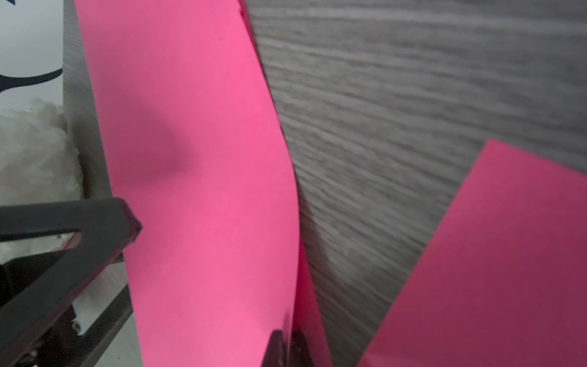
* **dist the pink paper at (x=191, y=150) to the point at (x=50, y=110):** 20.0 cm
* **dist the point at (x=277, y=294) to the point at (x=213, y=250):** 3.4 cm
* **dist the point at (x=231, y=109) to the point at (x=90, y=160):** 17.7 cm
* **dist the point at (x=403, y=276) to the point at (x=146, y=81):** 13.0 cm
